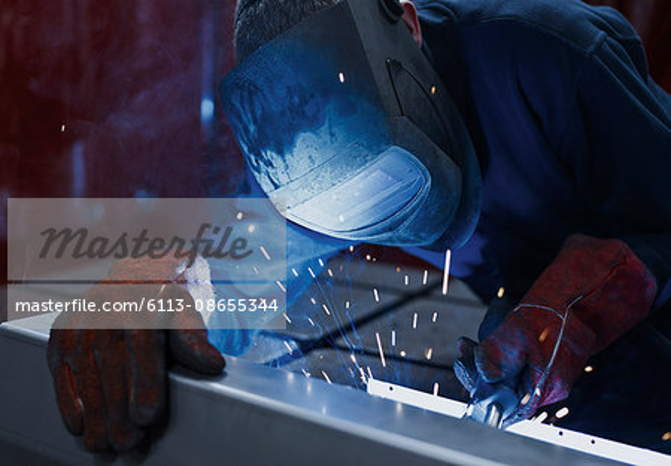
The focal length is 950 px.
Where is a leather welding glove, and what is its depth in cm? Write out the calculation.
Location: (561, 323)
Edges: (471, 396), (635, 256)
Size in pixels = √((635 - 471)² + (396 - 256)²) = 216 px
Physical size ≈ 22.2 cm
Distance = focal length · physical size / size in pixels = 950 · 22.2 / 216 = 97.6 cm
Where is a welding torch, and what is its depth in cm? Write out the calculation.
Location: (491, 404)
Edges: (464, 414), (518, 396)
Size in pixels = √((518 - 464)² + (414 - 396)²) = 57 px
Physical size ≈ 5.6 cm
Distance = focal length · physical size / size in pixels = 950 · 5.6 / 57 = 93.3 cm
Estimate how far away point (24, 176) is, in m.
1.16
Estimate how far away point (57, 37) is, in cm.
117.1
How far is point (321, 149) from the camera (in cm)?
91.0
